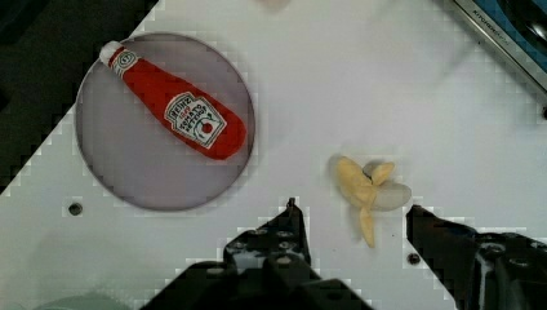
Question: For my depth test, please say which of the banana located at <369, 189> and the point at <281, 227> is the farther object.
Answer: I think the banana located at <369, 189>.

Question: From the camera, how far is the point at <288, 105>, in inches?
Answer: Close to 22.1 inches.

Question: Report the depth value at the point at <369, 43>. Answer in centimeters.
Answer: It's about 56.4 centimeters away.

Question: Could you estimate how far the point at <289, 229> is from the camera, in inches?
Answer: Roughly 5.3 inches.

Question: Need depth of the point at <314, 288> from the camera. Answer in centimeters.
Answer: Its depth is about 8.8 centimeters.

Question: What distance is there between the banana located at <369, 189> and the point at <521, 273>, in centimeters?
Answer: 45.1 centimeters or so.

